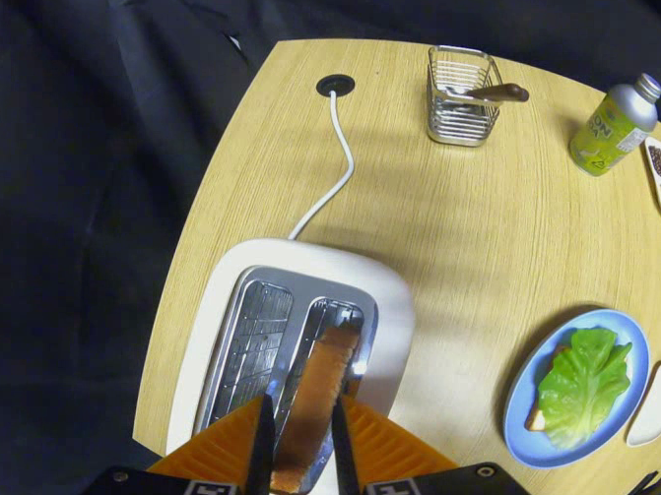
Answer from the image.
Prompt: If you stretched a string from point <71, 431> straight to the toaster at <295, 364>, how long would it be? Tell me briefly.
Response: About 64 cm.

Prompt: If you stretched a string from point <500, 297> straight to point <231, 402>, how long would it be? Tell me briefly.
Response: About 28 cm.

Prompt: If you stretched a string from point <408, 269> straight to point <95, 408>, how long would it be? Tell me briefly.
Response: About 69 cm.

Prompt: If you stretched a string from point <98, 262> straight to point <507, 207>, how long would it be? Tell me briefly.
Response: About 71 cm.

Prompt: Tell me the distance from the viewpoint to point <95, 408>. Tell me briefly.
Response: Depth: 46 cm.

Prompt: Report the depth value at point <408, 269>. Tell me briefly.
Response: The camera is 33 cm from point <408, 269>.

Prompt: Say the depth of the toaster at <295, 364>. Tell me briefly.
Response: Close to 17 cm.

Prompt: Looking at this photo, what's the depth of point <98, 262>? Tell me briefly.
Response: 54 cm, roughly.

